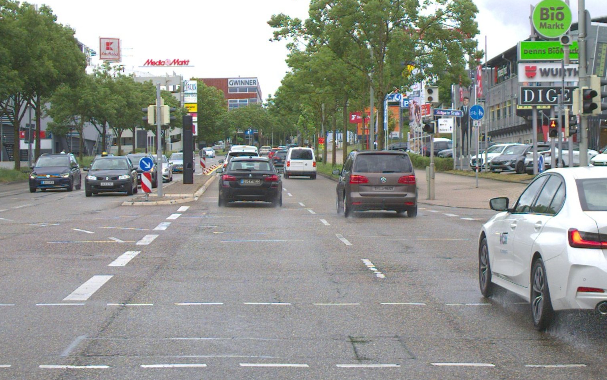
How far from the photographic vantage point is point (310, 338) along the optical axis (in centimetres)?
1130

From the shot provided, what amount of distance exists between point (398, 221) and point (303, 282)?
1315 cm

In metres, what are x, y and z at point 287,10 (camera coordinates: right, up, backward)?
(-0.72, 8.00, -61.32)

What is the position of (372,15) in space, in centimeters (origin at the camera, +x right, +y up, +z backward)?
(287, 717, -5659)

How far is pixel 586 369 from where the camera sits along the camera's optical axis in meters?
10.9

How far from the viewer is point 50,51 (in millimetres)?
78469

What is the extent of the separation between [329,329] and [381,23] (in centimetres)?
4800

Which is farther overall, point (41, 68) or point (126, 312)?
point (41, 68)

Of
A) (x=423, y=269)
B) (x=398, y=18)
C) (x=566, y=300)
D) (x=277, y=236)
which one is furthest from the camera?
(x=398, y=18)

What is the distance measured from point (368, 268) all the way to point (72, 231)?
30.2 ft

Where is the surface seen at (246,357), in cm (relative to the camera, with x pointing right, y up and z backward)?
(-43, -123, -1019)

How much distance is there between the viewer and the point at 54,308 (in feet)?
43.4

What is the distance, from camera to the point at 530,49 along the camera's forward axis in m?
61.7

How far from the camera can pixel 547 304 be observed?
477 inches

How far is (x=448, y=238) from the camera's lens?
78.2 ft

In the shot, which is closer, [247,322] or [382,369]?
[382,369]

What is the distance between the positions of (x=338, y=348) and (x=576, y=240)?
7.30ft

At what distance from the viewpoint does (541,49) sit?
61.4 meters

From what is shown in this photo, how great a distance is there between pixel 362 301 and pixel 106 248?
26.7 feet

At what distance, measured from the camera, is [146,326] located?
11855 millimetres

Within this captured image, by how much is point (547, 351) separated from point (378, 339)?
1.37m

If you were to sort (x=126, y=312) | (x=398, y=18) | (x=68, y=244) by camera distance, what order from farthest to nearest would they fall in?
(x=398, y=18) > (x=68, y=244) > (x=126, y=312)

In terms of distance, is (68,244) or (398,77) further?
(398,77)
